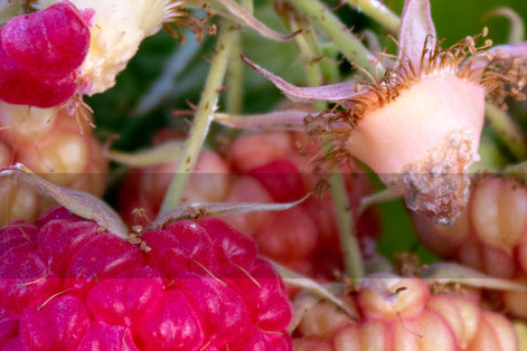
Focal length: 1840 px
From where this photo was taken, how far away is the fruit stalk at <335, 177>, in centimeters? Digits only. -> 11.9
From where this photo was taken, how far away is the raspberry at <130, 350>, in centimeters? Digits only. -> 11.6
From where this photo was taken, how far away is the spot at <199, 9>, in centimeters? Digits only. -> 11.8
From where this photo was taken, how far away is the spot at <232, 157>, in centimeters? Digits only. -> 12.4
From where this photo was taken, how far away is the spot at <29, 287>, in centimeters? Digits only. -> 11.6
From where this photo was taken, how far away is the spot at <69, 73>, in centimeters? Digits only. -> 11.0
